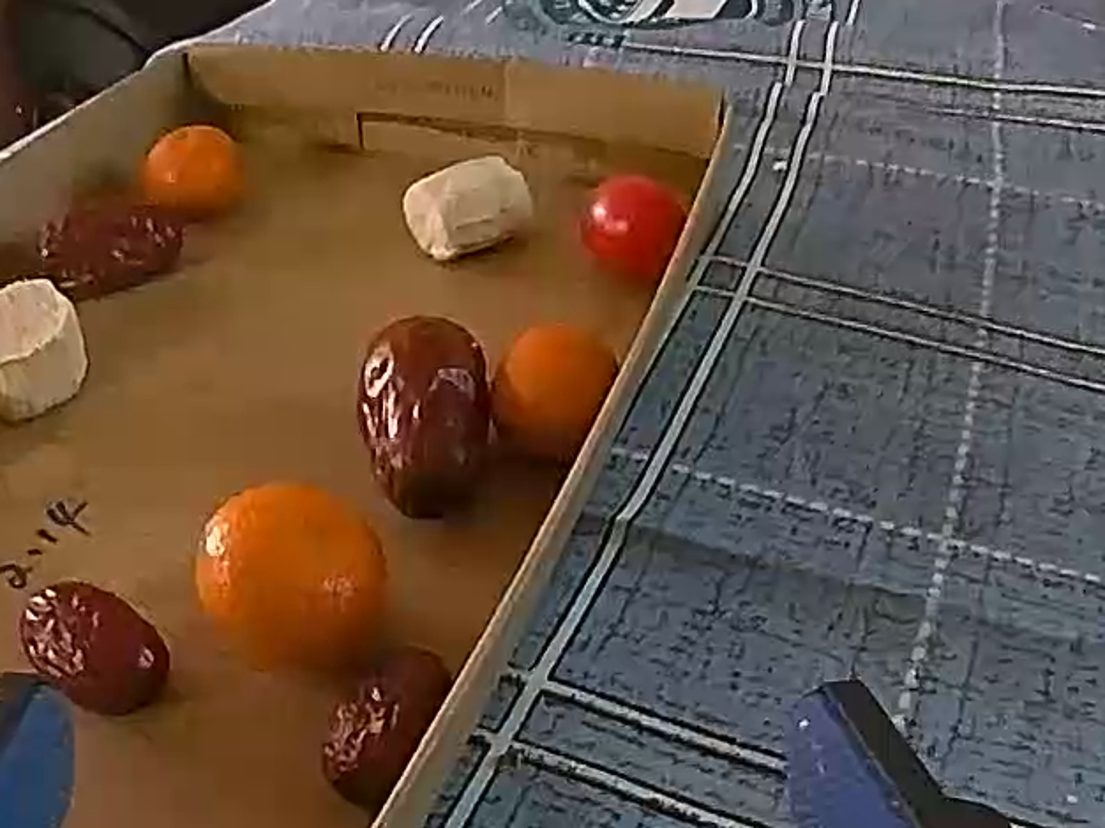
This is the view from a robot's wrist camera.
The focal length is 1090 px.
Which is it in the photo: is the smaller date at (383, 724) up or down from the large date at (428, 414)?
Down
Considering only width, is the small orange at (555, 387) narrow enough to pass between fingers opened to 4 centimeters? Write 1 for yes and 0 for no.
1
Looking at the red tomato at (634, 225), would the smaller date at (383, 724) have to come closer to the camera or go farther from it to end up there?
Farther
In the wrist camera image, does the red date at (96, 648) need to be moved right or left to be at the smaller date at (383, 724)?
Right
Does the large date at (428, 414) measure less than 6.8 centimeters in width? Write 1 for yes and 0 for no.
1
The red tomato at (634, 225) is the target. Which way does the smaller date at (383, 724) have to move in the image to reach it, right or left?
Right
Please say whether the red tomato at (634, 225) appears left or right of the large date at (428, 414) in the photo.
Right
